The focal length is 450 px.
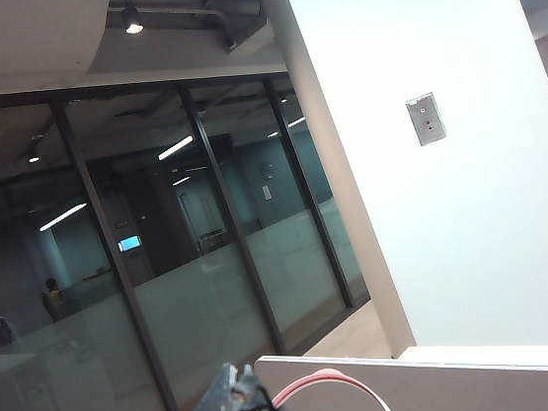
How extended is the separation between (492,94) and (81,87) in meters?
2.598

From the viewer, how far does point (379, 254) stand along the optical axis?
2.189 metres

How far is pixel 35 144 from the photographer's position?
126.10 inches

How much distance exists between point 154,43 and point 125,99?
493 mm

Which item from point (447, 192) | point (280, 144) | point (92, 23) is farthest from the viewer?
point (280, 144)

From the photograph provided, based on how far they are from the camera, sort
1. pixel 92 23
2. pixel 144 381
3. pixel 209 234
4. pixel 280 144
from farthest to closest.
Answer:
pixel 280 144, pixel 209 234, pixel 144 381, pixel 92 23

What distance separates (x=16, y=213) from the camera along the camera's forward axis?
303.7cm

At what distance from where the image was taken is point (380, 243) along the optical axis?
7.031 ft

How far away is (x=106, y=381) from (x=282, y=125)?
2821 mm

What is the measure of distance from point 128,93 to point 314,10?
1939 millimetres

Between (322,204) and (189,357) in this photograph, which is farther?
(322,204)

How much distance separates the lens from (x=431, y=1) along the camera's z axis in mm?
2083

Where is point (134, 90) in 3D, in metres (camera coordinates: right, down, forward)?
(-1.096, -0.907, 3.543)

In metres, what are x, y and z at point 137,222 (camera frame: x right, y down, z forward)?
(-1.031, 0.131, 3.409)

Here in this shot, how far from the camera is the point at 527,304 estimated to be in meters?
2.109

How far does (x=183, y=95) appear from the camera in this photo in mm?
3863

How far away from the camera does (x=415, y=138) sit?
83.67 inches

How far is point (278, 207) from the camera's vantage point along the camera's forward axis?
430.6 cm

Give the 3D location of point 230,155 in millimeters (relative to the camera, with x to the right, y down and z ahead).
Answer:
(-398, -458, 4108)

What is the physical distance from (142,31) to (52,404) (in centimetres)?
268.0

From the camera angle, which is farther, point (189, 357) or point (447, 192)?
point (189, 357)

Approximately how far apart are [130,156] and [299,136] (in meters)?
1.821

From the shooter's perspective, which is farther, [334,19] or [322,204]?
[322,204]
